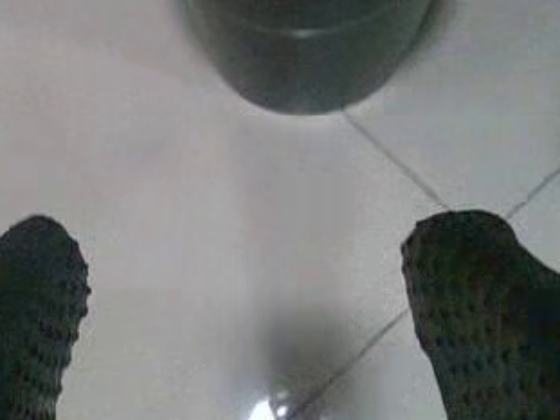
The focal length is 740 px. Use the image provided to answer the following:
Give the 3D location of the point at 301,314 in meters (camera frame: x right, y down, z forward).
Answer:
(0.018, 0.093, 0.664)

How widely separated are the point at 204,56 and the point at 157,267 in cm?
21.4

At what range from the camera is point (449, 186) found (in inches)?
26.96

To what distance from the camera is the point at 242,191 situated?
2.268ft

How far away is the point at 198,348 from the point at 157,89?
10.12 inches

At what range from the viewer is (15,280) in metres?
0.08

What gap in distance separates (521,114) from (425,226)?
2.075 feet

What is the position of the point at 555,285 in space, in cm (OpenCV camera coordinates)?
(2.8, 0.8, 8.0)

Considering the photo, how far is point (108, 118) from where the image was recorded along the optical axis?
717 mm

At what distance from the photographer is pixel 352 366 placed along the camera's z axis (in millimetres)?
653

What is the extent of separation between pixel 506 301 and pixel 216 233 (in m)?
0.61

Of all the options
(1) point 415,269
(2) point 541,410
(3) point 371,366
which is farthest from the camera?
(3) point 371,366

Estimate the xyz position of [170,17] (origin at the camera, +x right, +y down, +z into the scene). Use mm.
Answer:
(-113, -197, 738)

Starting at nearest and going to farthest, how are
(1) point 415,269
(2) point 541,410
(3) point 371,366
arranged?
(2) point 541,410, (1) point 415,269, (3) point 371,366

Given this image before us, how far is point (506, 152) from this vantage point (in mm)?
689

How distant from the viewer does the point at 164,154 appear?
27.70 inches

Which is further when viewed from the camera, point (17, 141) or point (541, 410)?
point (17, 141)

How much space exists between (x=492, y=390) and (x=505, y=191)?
2.053 feet

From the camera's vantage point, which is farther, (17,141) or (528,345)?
(17,141)

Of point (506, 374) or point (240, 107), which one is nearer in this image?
point (506, 374)

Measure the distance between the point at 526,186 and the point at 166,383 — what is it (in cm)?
36.5

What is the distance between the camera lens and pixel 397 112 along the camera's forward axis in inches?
27.63

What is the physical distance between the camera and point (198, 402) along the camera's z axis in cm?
64.8
